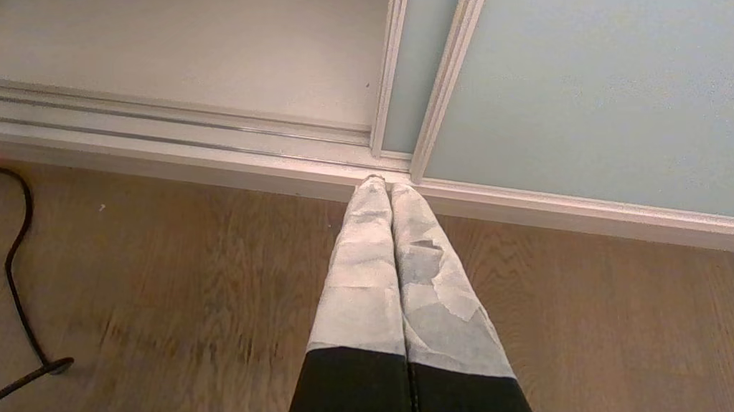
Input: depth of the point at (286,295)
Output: 0.752 metres
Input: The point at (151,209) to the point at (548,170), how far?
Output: 0.663 metres
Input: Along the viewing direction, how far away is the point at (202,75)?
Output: 0.832 metres
